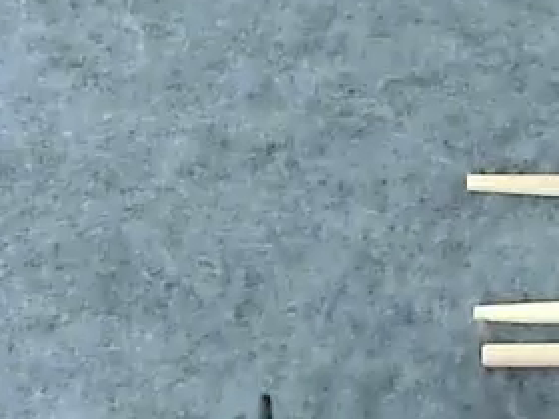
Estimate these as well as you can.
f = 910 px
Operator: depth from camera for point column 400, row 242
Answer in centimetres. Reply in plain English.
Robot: The camera sees point column 400, row 242 at a depth of 19.8 centimetres.
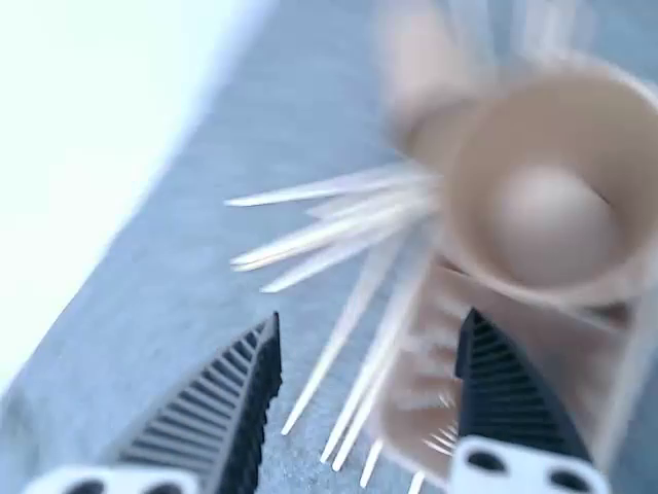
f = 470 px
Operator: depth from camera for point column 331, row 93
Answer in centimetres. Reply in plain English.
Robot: The camera sees point column 331, row 93 at a depth of 39.4 centimetres.
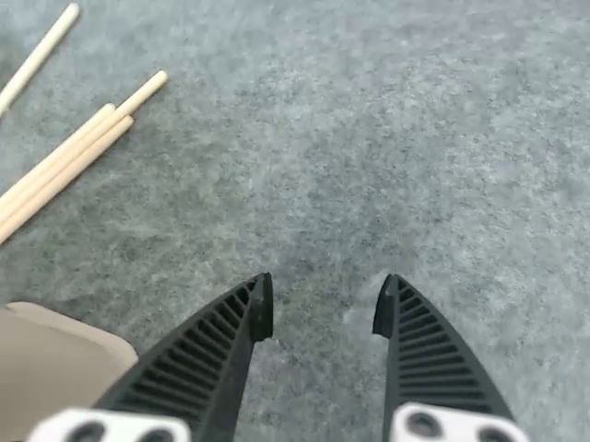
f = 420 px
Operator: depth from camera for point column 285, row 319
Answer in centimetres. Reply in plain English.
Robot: The camera sees point column 285, row 319 at a depth of 17.9 centimetres.
